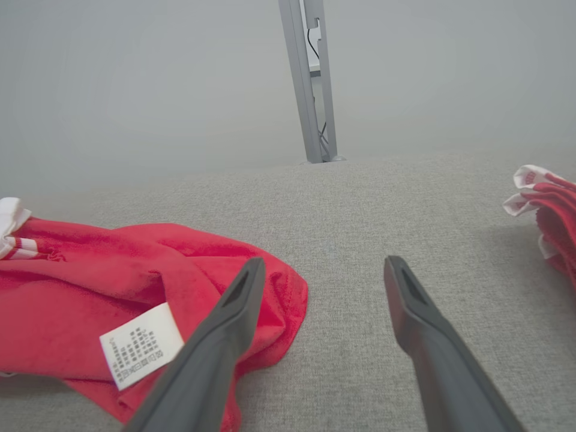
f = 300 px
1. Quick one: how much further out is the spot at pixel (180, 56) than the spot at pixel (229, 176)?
around 19.9 centimeters
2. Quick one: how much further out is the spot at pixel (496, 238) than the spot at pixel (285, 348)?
around 4.0 centimeters
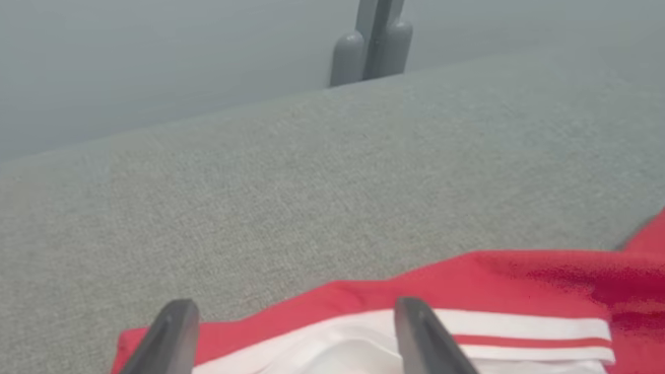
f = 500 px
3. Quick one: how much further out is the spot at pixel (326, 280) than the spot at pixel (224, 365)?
around 6.7 centimeters
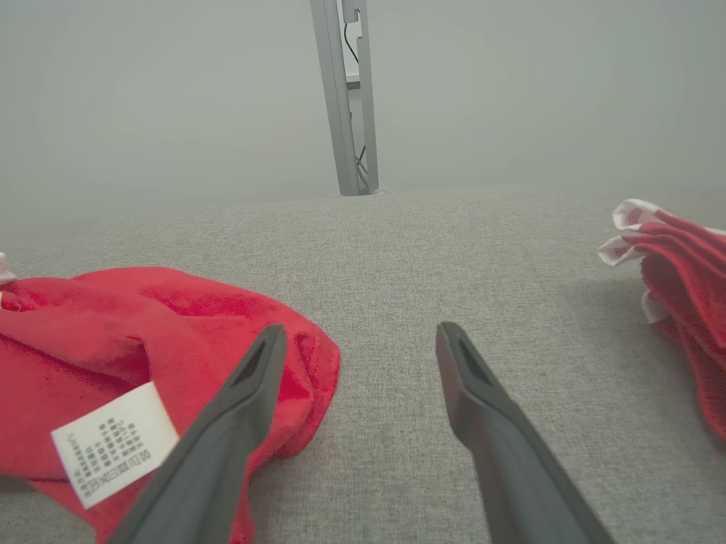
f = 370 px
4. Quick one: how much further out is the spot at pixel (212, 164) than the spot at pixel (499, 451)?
around 56.9 centimeters
